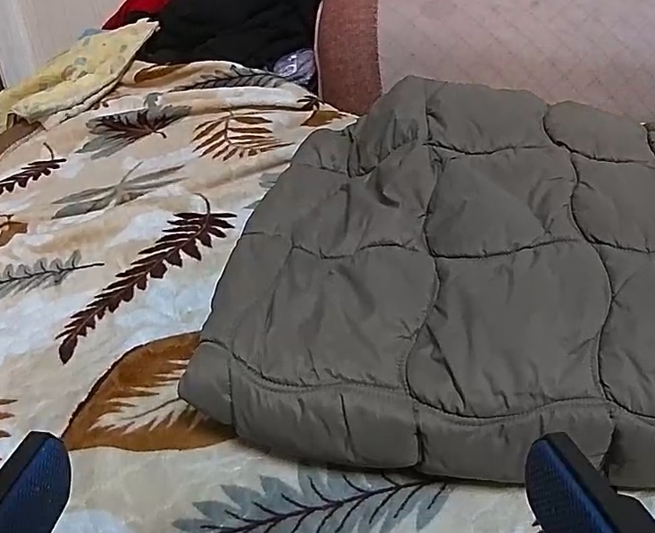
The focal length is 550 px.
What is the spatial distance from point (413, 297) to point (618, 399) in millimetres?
121

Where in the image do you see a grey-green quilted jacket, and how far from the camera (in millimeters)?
(563,290), 272 millimeters

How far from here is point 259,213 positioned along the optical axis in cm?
39.1

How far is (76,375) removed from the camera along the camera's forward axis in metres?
0.365

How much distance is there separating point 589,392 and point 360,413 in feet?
0.369

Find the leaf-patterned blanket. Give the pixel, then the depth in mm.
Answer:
[18, 308], 443 mm

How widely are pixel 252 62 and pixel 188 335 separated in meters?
0.584

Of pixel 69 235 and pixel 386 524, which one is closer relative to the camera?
pixel 386 524

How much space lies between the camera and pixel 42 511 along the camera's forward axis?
9.0cm

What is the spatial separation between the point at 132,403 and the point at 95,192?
373 mm

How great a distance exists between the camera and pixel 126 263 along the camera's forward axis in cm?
47.8

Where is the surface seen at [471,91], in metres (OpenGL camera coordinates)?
(0.112, 0.135, -0.402)

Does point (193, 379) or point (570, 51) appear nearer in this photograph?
point (193, 379)

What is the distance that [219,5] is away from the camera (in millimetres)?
882

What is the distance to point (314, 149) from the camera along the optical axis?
0.453 meters

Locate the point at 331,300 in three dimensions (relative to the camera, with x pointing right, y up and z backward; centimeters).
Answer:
(0.2, -1.8, -30.2)

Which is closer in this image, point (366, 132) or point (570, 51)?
point (366, 132)

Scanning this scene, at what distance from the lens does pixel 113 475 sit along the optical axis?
29.4cm

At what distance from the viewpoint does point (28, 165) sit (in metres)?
0.711
